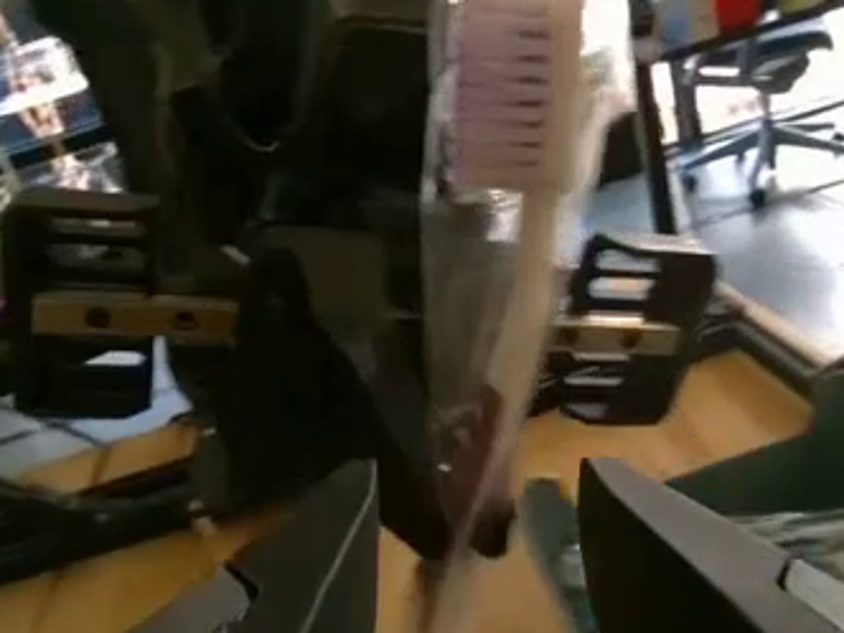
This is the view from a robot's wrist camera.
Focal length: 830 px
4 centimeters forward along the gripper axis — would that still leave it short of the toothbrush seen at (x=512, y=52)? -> No.
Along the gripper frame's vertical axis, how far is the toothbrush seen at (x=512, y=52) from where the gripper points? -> 5.4 centimeters up.
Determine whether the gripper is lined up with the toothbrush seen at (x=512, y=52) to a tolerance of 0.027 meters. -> No.
